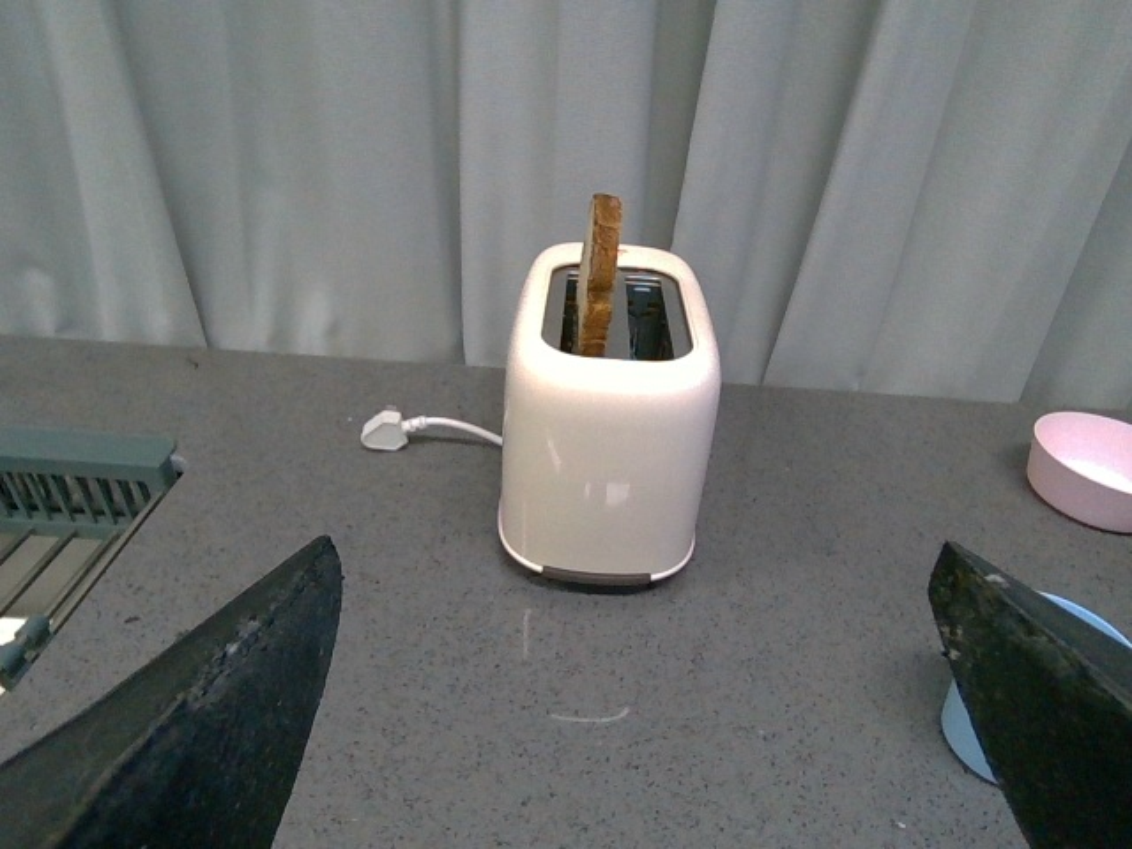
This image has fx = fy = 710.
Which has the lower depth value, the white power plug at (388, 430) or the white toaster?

Between the white power plug at (388, 430) and the white toaster, the lens is nearest to the white toaster.

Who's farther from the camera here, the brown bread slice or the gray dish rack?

Between the brown bread slice and the gray dish rack, the more distant from the lens is the gray dish rack.

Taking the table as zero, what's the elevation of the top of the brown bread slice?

The top of the brown bread slice is 237 millimetres above the table.

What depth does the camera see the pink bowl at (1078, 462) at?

From the lens, the pink bowl at (1078, 462) is about 621 millimetres away.

